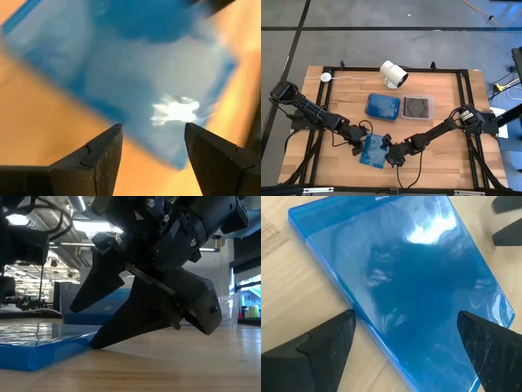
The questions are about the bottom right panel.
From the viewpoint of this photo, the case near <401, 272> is 12.2 centimetres away.
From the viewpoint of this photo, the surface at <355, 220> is 11.0 centimetres away.
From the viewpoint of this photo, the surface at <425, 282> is 13.1 centimetres away.
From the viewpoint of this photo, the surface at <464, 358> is 13.5 centimetres away.
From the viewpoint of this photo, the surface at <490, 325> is 8.5 centimetres away.
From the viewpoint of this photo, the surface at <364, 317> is 10.2 centimetres away.
